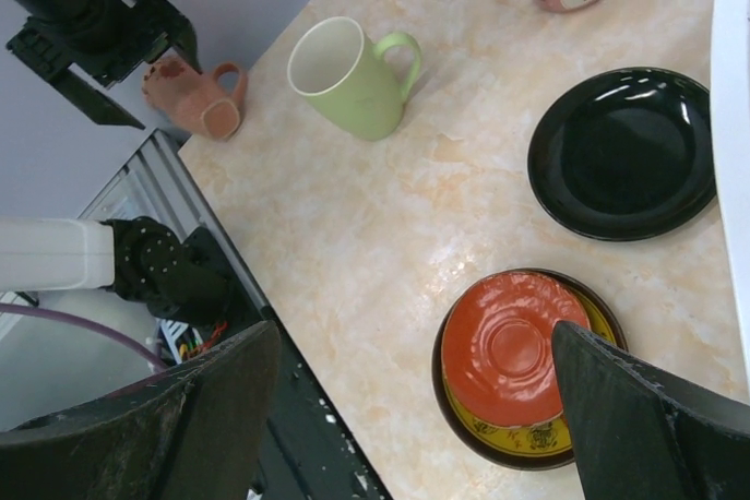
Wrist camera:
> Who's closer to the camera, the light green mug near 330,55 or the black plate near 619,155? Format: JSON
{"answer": "black plate"}
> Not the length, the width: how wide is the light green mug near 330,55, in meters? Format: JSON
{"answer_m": 0.082}
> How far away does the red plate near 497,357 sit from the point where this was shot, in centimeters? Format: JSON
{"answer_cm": 37.0}
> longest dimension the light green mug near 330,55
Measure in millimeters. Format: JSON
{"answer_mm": 116}
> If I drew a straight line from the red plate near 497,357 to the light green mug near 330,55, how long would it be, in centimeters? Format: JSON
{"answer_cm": 31.6}
